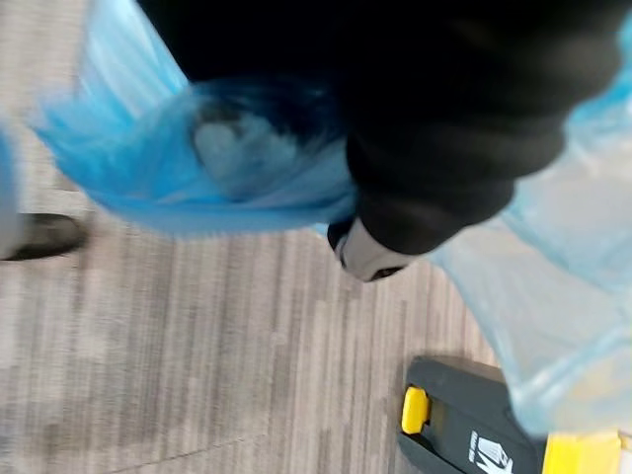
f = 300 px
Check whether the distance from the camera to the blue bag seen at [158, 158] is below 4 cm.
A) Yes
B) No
B

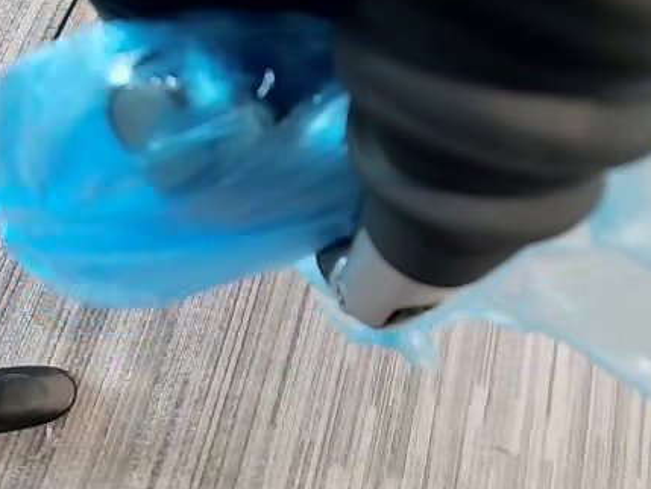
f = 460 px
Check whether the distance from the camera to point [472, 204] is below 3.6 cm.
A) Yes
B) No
B

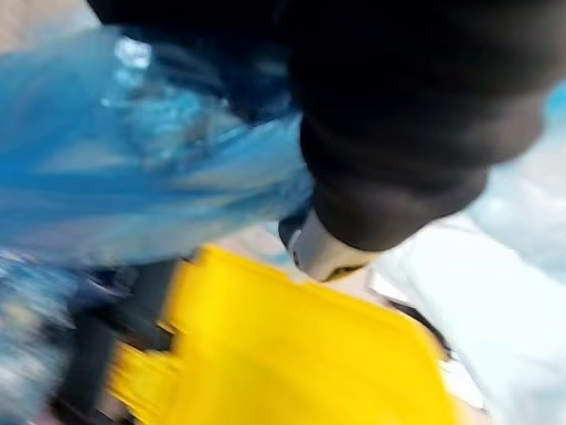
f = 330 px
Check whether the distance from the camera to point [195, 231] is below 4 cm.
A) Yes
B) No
B

